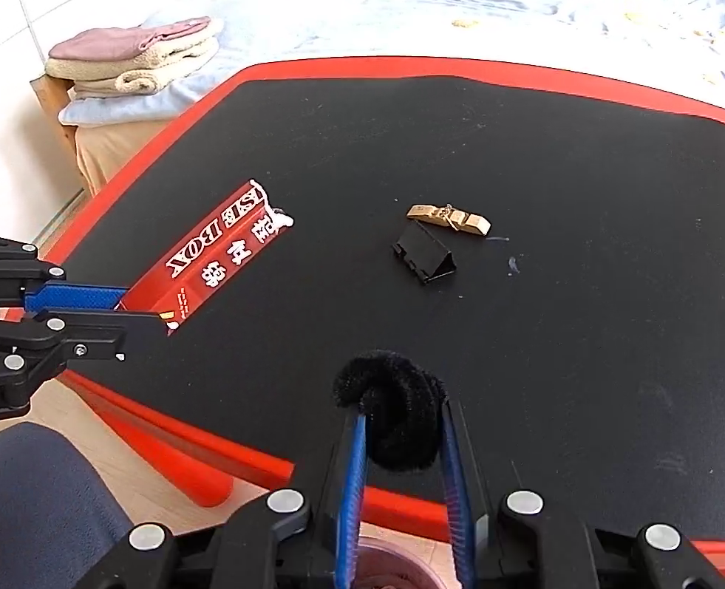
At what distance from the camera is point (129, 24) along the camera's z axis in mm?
1412

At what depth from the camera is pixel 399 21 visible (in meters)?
0.880

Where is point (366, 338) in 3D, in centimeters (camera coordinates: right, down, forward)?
(0.2, 2.5, 26.1)

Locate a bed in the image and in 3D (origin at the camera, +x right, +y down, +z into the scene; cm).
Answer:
(474, 18), at (23.5, -61.0, 85.0)

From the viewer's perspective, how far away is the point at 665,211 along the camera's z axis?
0.962 feet

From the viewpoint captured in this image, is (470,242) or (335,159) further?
(335,159)

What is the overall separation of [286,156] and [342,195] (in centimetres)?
9.5

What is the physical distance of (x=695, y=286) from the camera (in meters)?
0.244

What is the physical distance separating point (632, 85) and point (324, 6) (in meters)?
0.871

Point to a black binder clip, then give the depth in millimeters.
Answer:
(424, 259), 284 millimeters

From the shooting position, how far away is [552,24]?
0.802 metres

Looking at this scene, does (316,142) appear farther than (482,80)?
No

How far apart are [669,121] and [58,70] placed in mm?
1153

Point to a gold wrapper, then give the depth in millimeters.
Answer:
(450, 219), 307 millimeters

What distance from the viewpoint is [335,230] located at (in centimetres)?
32.7

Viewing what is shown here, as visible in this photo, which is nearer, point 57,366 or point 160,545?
point 160,545

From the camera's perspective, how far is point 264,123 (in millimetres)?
468

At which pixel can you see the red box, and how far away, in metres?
(219, 255), 0.181 metres

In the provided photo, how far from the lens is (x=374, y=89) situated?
19.06 inches

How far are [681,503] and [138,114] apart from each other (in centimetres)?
96.9

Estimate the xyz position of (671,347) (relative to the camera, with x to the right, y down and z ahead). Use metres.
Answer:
(0.179, 0.030, 0.220)

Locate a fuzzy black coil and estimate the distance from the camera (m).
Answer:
[393, 410], 0.115 m
